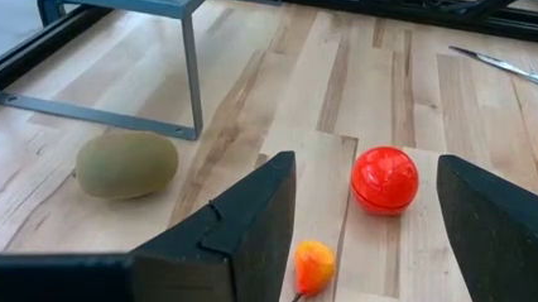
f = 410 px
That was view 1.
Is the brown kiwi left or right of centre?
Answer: Left.
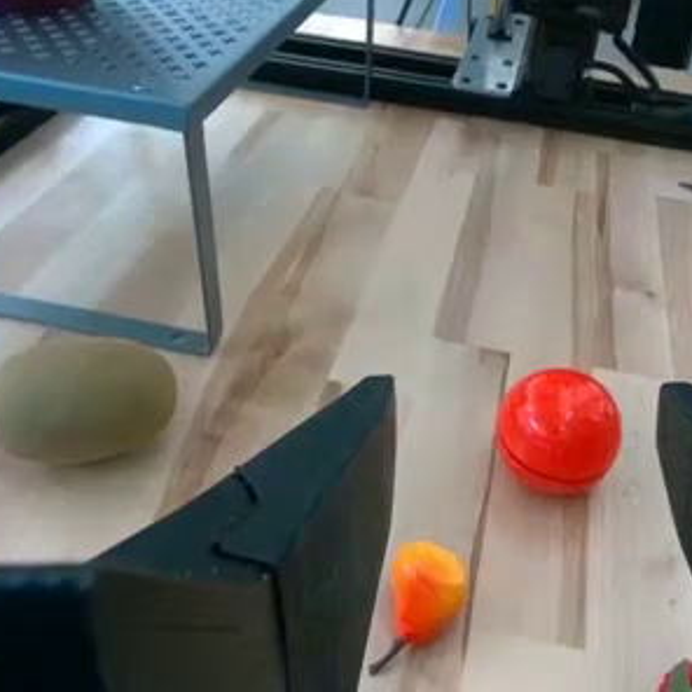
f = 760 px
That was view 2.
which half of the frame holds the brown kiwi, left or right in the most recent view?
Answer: Left.
